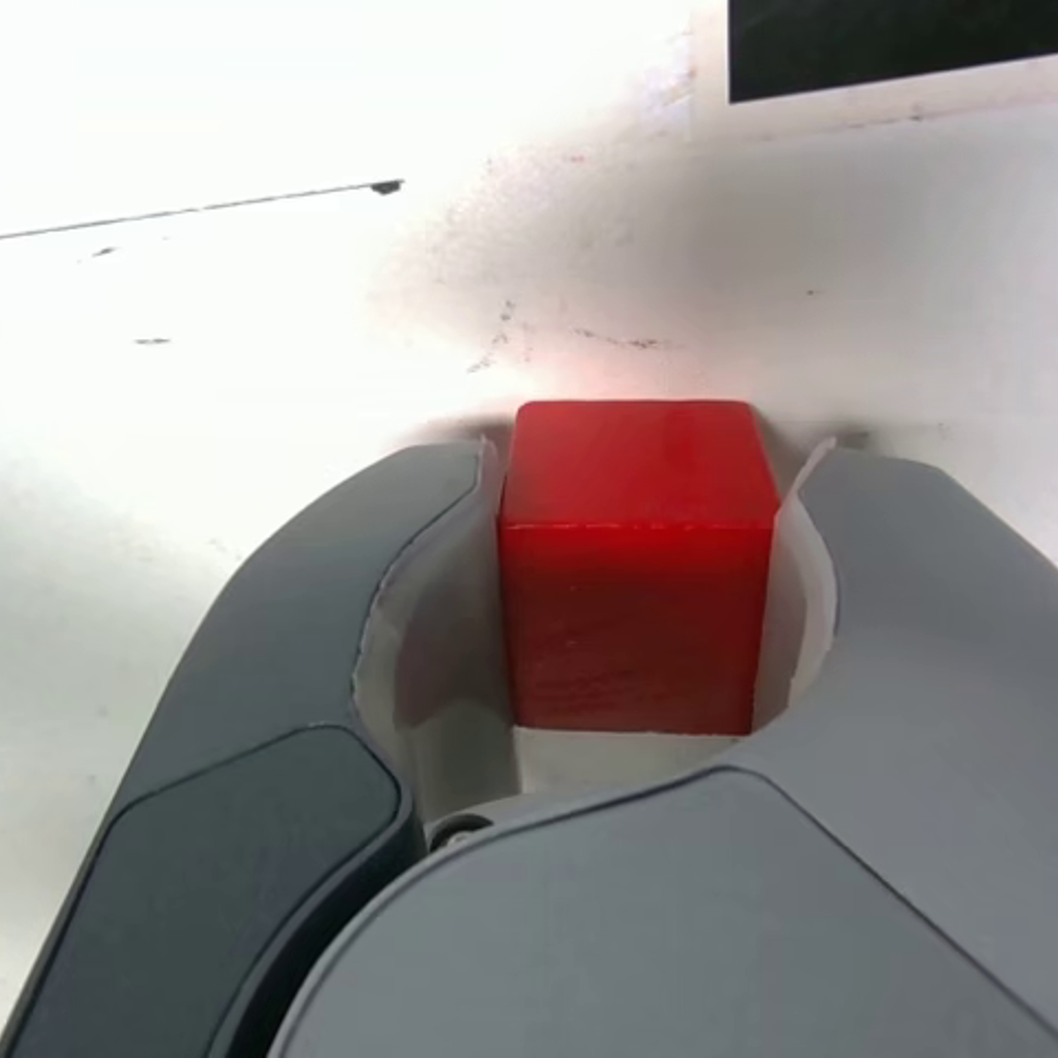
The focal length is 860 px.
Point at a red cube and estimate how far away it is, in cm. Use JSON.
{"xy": [640, 505], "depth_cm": 11.8}
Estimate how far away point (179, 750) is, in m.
0.075
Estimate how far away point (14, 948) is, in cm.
27.9
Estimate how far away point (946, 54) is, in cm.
11.6
